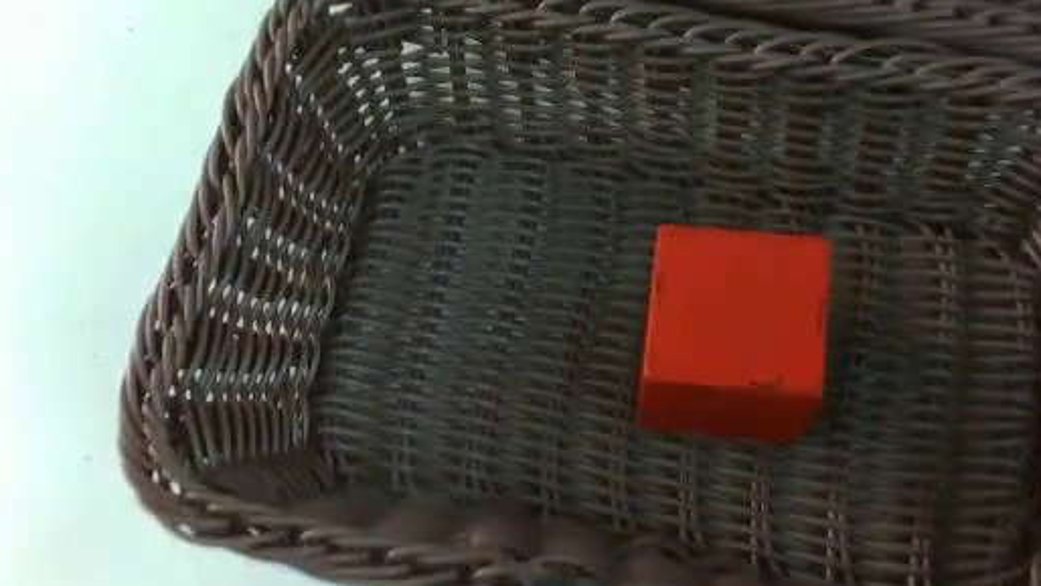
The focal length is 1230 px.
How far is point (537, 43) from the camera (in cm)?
39.0
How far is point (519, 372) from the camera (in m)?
0.391
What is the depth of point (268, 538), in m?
0.328
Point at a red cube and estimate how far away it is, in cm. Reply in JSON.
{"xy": [734, 333], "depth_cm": 34.1}
